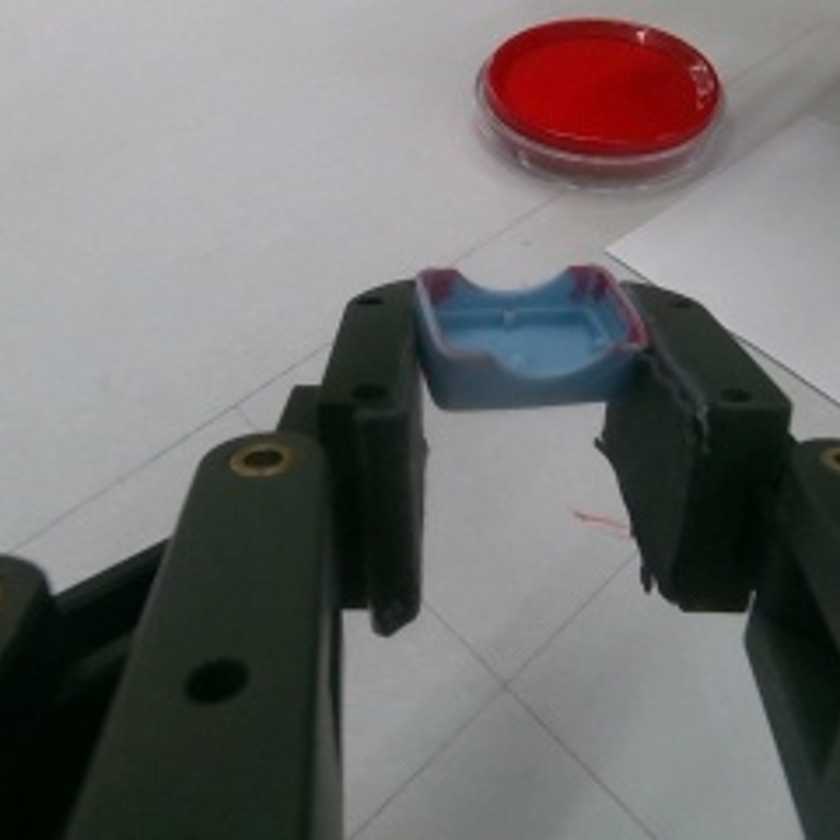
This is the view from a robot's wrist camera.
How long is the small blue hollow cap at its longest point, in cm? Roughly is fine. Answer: 3
